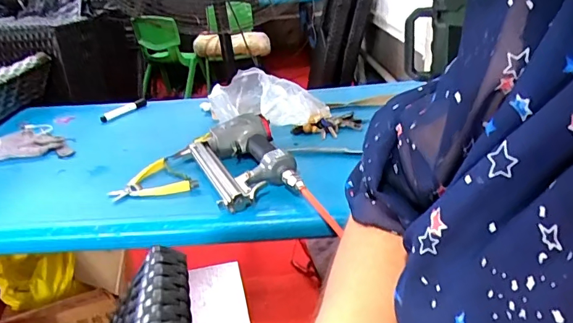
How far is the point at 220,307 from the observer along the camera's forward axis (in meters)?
1.198

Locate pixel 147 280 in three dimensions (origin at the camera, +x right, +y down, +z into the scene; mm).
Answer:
(-122, 105, 390)

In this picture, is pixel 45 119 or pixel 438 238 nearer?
pixel 438 238

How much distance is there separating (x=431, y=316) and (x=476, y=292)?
0.037m

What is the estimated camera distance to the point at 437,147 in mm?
258

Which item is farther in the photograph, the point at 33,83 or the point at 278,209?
the point at 33,83

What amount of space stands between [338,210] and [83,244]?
389 mm

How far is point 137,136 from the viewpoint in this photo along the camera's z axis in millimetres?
988

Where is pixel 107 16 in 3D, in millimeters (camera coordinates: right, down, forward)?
(-680, -551, 1679)

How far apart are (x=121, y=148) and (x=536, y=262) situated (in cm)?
89.3

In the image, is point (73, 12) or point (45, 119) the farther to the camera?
point (73, 12)

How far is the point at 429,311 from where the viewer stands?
223mm

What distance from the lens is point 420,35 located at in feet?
3.121

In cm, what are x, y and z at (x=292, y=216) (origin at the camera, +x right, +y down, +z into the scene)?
(1.0, 8.2, 65.3)

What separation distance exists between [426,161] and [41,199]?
674mm

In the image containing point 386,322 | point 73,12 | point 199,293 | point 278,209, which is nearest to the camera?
point 386,322

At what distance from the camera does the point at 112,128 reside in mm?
1035

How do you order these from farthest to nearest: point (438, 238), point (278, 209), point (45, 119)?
point (45, 119) > point (278, 209) > point (438, 238)

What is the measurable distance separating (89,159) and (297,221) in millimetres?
474

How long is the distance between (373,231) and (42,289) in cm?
93.1

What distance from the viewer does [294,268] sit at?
1.300 metres

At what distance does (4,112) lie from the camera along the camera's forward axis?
109.9 cm

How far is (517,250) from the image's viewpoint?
17.6cm
